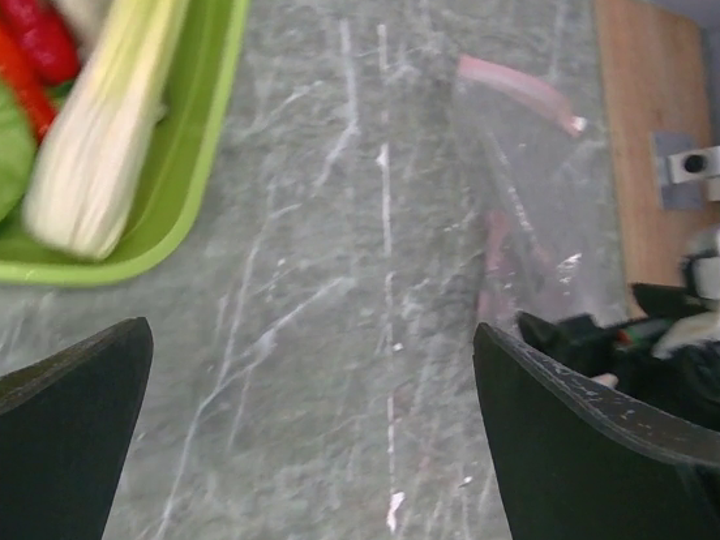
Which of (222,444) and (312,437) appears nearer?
(222,444)

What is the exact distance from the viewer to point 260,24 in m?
0.438

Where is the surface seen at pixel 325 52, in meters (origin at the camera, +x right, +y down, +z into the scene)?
(-0.029, -0.182, 0.468)

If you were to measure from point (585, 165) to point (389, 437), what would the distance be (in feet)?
1.286

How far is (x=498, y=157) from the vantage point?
0.572 meters

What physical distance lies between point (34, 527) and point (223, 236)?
326mm

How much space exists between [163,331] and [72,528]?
282 mm

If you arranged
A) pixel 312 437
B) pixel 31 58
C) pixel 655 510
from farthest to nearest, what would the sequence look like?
pixel 312 437, pixel 31 58, pixel 655 510

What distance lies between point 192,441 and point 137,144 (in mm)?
201

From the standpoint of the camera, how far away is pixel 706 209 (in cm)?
76.2

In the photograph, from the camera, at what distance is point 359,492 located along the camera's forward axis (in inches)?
17.62

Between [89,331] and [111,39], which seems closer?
[111,39]

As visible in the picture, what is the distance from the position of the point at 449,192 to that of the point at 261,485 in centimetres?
30.4

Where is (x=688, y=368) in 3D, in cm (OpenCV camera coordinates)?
(17.3, 5.2, 30.3)

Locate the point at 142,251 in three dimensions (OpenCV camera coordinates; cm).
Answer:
(-11.9, -1.0, 30.2)

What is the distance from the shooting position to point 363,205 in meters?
0.476

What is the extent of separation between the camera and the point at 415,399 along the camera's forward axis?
487 millimetres

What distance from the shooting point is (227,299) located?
40.3 centimetres

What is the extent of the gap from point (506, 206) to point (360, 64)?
0.204 meters

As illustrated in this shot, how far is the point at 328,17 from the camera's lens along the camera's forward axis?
0.474 m

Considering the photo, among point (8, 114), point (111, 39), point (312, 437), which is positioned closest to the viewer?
point (8, 114)

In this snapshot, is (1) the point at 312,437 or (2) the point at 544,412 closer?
(2) the point at 544,412

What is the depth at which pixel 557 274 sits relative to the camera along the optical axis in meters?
0.606
